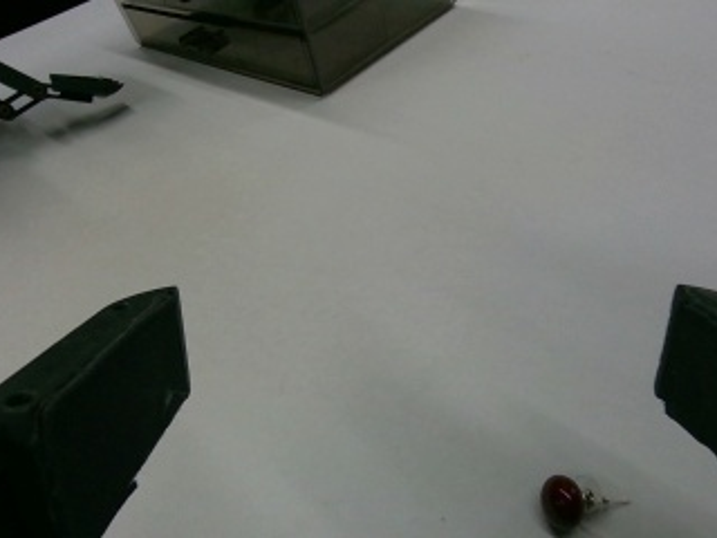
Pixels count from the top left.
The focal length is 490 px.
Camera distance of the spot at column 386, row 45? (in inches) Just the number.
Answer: 11.8
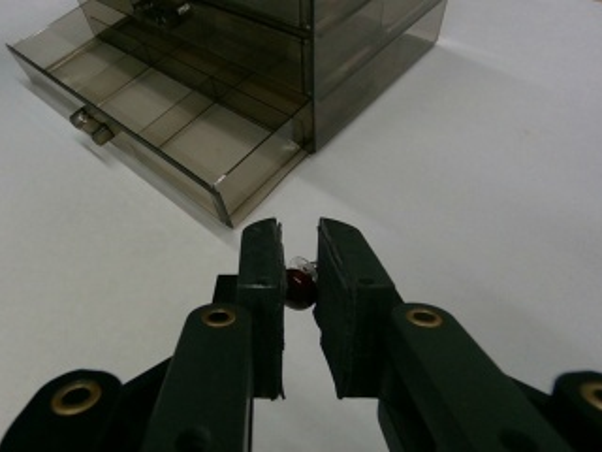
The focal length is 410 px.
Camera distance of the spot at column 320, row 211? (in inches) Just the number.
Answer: 8.3
